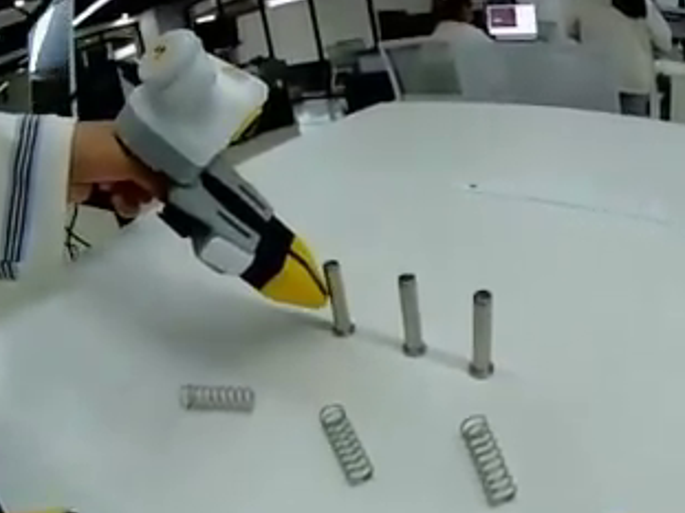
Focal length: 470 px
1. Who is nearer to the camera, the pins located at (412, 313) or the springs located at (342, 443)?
springs
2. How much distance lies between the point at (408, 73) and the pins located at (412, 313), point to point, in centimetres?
231
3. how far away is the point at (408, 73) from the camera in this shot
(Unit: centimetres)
235
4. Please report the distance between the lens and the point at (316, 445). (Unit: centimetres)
25
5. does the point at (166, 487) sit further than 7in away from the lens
Yep.
